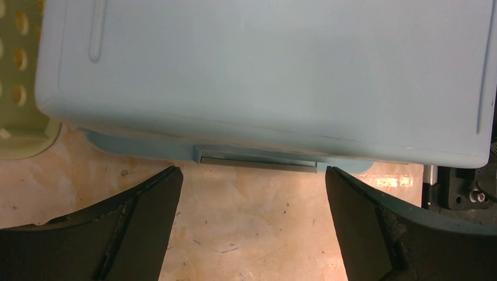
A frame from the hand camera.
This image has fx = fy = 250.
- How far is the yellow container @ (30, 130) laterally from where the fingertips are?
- 0.103 metres left, approximately.
